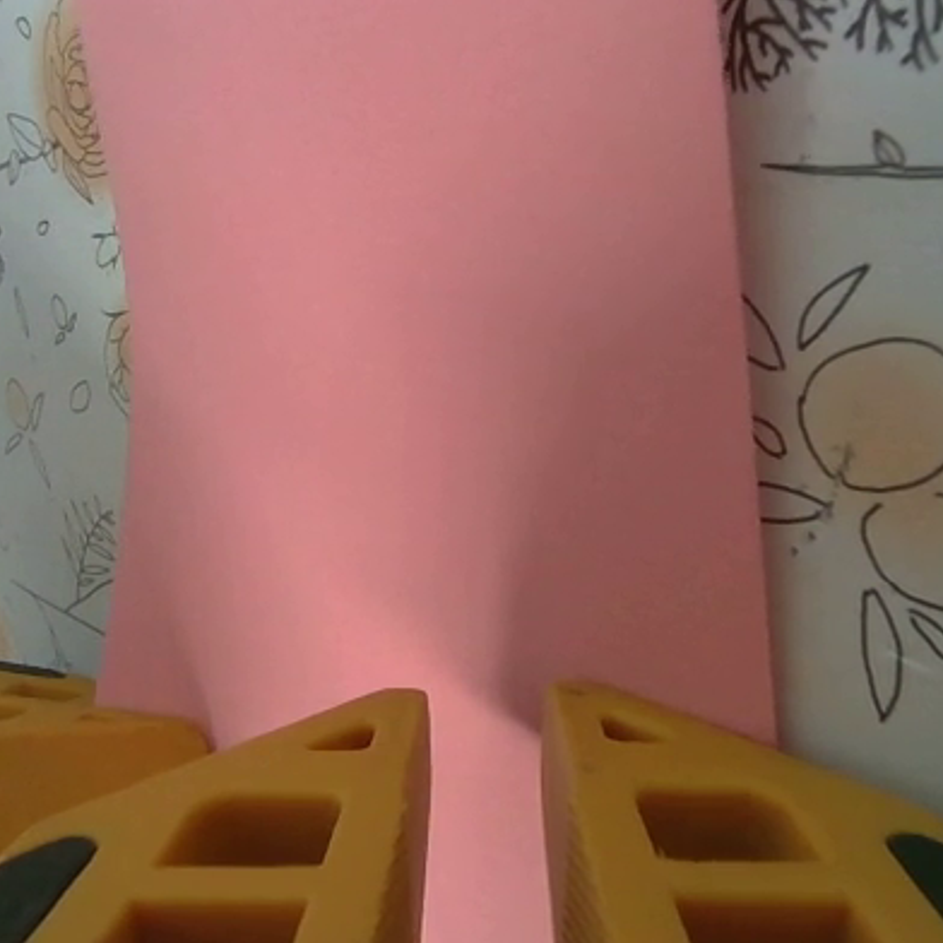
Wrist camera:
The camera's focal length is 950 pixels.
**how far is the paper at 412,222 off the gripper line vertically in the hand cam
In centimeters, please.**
Moving 4.5 centimetres up aligns it.

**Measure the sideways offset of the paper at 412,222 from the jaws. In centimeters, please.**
My estimate is 0.8 centimetres left.

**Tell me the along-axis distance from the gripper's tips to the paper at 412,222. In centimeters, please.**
That'd be 2.2 centimetres.

